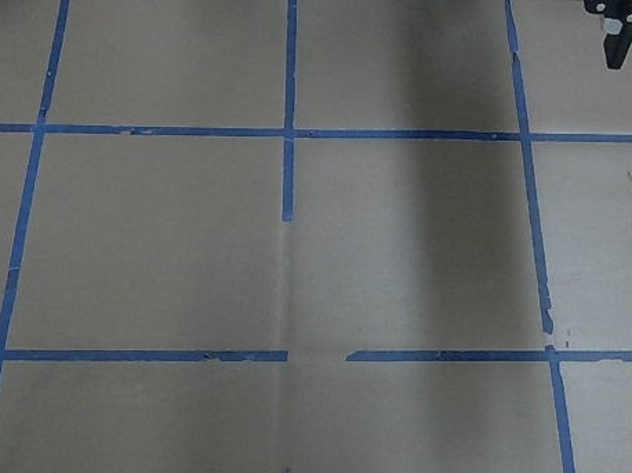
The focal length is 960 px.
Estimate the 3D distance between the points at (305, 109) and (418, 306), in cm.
24.5
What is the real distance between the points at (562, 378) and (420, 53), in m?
0.38
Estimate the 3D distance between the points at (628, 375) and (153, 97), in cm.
53.9
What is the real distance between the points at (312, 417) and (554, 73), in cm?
45.6
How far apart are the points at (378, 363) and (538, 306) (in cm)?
16.1
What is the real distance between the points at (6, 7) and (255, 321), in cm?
46.4
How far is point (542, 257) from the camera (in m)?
0.91
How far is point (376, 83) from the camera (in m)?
1.01
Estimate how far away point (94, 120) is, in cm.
96.7
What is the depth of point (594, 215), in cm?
94.0
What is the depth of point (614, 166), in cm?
97.0
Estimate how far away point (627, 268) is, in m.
0.91
